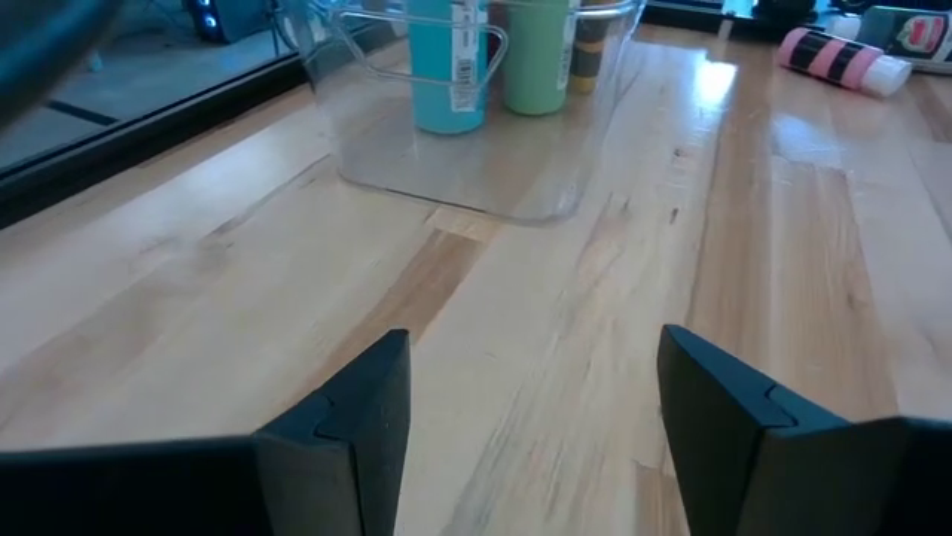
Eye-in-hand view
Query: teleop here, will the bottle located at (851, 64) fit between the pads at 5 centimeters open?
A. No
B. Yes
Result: B
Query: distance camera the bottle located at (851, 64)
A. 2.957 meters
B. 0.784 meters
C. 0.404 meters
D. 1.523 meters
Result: C
